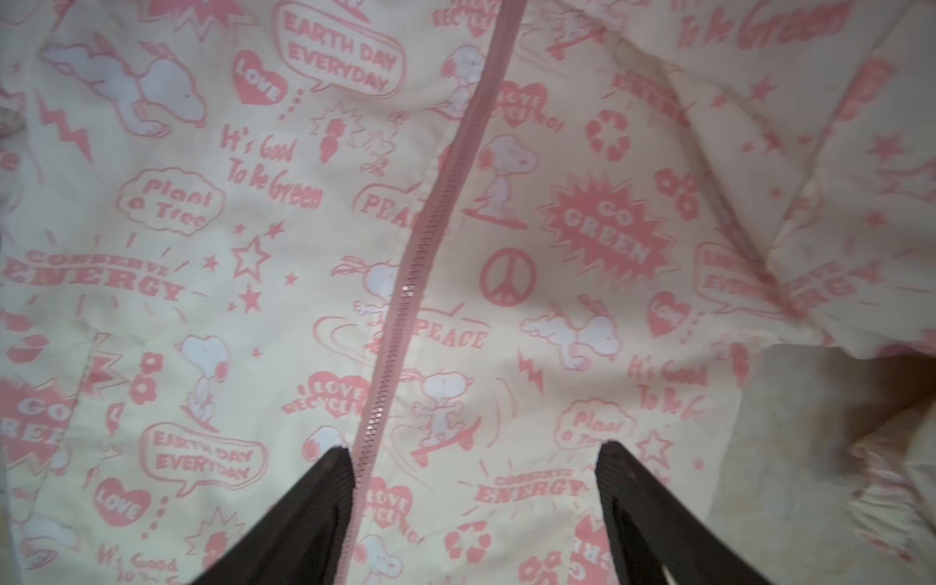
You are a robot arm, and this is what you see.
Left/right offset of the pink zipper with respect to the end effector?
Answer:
Left: 0.016 m
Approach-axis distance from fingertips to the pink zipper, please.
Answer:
About 0.143 m
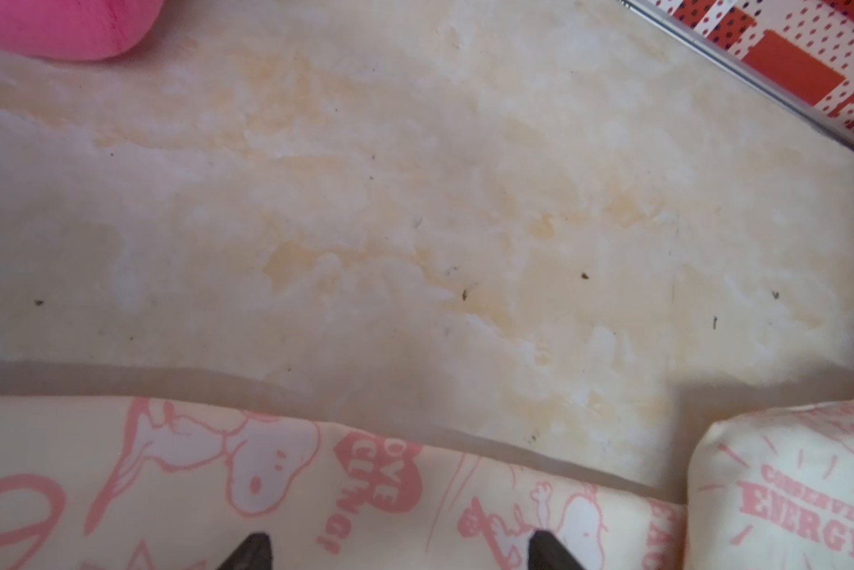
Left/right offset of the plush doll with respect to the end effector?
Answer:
Left: 0.106 m
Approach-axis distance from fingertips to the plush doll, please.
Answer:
About 0.086 m
